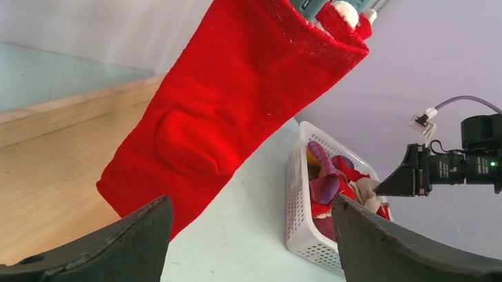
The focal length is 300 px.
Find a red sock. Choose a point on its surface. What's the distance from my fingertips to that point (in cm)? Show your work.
Where the fingertips would meet: at (252, 201), depth ≈ 14.9 cm
Red sock: at (261, 63), depth ≈ 17.5 cm
Forward = object depth - fingertip depth = 17.5 - 14.9 = 2.6 cm
Right of the fingertips ≈ 0.5 cm
Down from the fingertips ≈ -7.8 cm
Straight-line distance = sqrt(forward^2 + right^2 + down^2) = sqrt(2.6^2 + 0.5^2 + (-7.8)^2) = 8.2 cm
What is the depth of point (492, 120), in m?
0.464
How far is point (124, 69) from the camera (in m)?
0.607
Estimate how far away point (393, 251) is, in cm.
8.3
